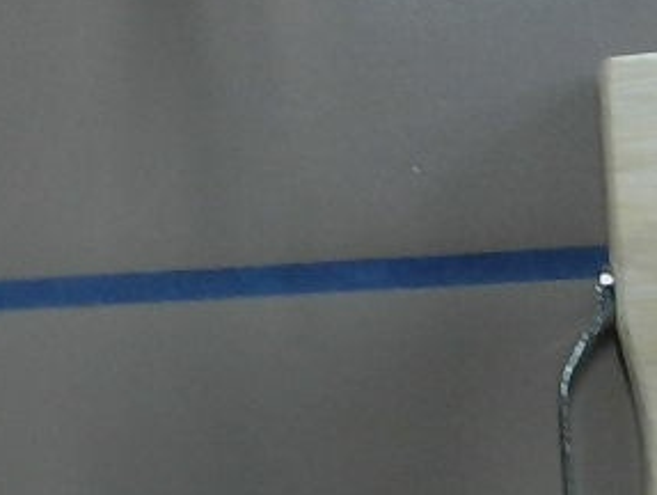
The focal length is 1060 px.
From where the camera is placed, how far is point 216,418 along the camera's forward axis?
1.104 feet

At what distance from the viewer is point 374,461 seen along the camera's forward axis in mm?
327

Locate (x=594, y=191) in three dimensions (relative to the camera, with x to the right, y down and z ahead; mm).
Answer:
(82, -17, 321)

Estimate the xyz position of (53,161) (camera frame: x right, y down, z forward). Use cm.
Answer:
(-8.9, -2.8, 35.2)

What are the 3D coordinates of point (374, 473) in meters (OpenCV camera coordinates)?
(0.014, 0.069, 0.326)

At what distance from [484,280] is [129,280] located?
0.371 feet

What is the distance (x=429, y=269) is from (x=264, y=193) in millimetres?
58

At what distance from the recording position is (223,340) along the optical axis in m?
0.338

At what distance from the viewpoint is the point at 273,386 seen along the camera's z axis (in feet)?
1.096

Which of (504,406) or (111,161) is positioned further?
(111,161)

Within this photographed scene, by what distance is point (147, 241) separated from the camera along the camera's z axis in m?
0.344

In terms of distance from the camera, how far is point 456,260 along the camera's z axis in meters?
0.327

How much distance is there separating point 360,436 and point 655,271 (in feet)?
0.338

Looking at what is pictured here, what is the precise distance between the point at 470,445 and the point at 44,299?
0.472 ft

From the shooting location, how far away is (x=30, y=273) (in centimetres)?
35.0

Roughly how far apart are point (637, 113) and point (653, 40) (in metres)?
0.031

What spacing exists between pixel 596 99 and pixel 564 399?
93 mm

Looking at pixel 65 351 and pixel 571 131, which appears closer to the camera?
pixel 571 131

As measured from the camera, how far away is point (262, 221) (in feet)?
1.111

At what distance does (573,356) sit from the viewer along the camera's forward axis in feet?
1.035
